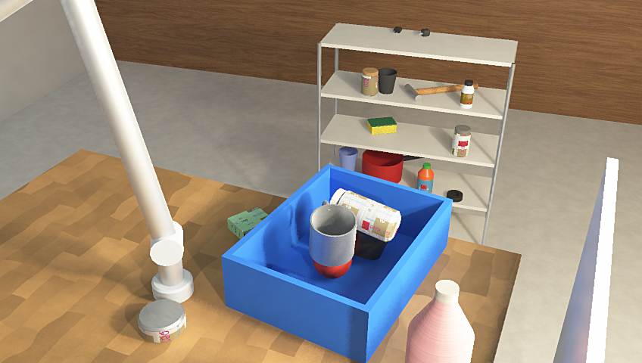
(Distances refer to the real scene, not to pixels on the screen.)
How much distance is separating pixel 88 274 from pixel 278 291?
0.44m

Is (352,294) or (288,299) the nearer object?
(288,299)

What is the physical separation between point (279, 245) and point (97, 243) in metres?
0.41

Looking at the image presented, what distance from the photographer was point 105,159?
1.76 metres

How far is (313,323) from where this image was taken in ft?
3.80

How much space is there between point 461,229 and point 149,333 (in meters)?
1.82

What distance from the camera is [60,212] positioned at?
5.035 ft

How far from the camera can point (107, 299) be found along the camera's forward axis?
127.7 cm

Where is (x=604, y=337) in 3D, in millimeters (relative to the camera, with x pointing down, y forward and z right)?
(200, 840, 362)

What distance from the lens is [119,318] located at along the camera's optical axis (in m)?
1.23

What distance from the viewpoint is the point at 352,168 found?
107.85 inches

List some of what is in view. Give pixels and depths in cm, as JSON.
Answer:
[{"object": "can", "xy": [161, 321], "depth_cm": 117.7}, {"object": "mug", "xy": [333, 225], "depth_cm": 130.0}, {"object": "box", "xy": [245, 221], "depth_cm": 146.1}, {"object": "jar", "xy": [369, 215], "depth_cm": 128.8}]

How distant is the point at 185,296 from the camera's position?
49.90 inches

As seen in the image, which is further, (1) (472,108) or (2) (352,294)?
(1) (472,108)

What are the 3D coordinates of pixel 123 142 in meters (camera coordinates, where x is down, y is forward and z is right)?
(-0.065, 1.091, -0.327)

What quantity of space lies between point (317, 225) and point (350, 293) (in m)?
0.15

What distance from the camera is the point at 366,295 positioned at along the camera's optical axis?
4.235 feet
